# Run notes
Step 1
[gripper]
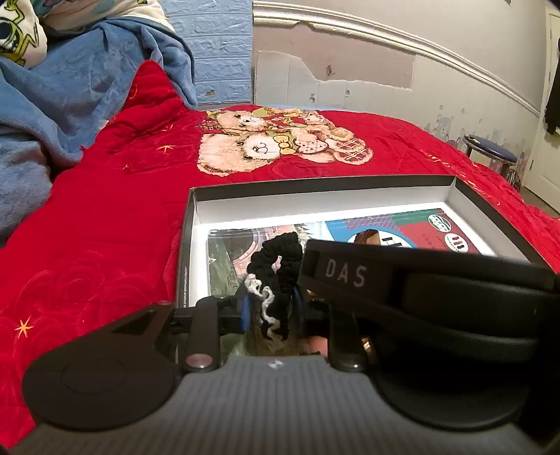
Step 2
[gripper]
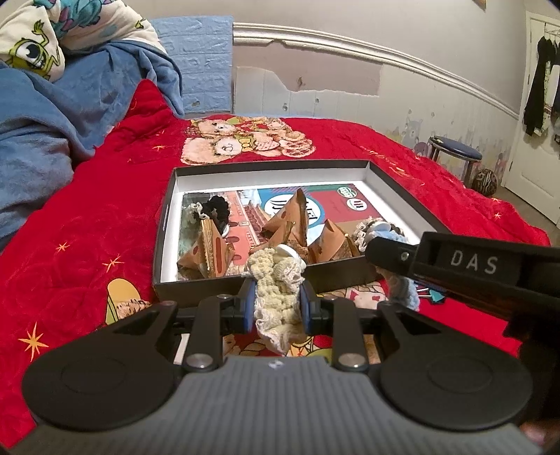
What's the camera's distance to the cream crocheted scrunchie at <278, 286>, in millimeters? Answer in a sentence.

I'd estimate 146 mm.

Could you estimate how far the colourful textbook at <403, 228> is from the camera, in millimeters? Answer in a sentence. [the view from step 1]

The camera is 243 mm from the colourful textbook at <403, 228>.

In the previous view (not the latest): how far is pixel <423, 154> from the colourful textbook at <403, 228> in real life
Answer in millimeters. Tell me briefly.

About 287 mm.

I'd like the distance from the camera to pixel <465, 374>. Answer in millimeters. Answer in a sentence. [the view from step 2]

That's 44 mm.

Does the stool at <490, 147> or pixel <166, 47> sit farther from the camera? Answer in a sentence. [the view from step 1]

The more distant is the stool at <490, 147>.

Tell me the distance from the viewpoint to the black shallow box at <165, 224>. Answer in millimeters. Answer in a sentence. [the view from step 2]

The camera is 264 mm from the black shallow box at <165, 224>.

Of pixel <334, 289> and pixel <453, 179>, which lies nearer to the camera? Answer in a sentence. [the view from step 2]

Pixel <334, 289> is closest.

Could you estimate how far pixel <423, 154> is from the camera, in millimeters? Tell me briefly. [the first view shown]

439 mm, roughly.

